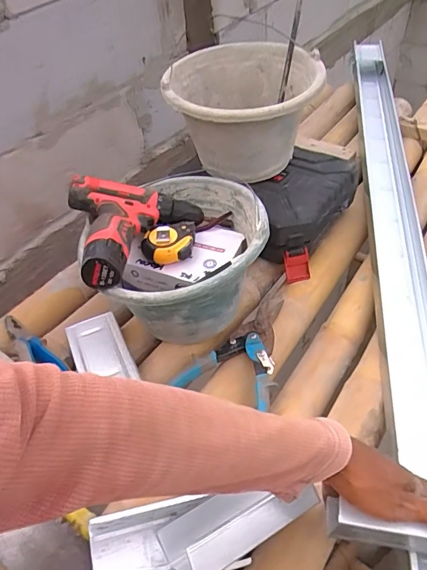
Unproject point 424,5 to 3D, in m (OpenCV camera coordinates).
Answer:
(1.124, -1.488, 2.345)

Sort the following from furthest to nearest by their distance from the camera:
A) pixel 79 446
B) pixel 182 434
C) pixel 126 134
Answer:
pixel 126 134 → pixel 182 434 → pixel 79 446

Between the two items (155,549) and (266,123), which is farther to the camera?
(266,123)

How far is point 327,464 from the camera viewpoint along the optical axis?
35.9 cm

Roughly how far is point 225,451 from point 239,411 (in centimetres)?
3.3

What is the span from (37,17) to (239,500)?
2.870ft

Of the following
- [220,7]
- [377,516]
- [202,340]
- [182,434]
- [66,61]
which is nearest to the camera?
[182,434]

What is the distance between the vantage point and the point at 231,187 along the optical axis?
0.655 meters

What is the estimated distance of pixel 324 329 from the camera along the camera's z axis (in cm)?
67.8

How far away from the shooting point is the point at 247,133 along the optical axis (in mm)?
694

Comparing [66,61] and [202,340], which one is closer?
[202,340]

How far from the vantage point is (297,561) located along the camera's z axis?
0.463 metres

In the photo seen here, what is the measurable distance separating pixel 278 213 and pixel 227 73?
1.015 ft

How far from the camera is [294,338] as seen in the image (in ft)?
2.193

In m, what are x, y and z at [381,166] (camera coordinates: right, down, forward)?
(0.342, -0.241, 0.898)

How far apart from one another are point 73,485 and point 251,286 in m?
0.504

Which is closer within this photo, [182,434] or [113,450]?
[113,450]

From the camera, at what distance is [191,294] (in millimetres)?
514

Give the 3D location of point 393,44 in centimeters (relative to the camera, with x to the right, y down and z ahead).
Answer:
(92.9, -124.4, 227.7)

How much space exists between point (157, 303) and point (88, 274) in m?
0.086

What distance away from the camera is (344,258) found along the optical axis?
791mm

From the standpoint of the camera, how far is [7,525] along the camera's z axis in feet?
0.797

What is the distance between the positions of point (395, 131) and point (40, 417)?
0.981m
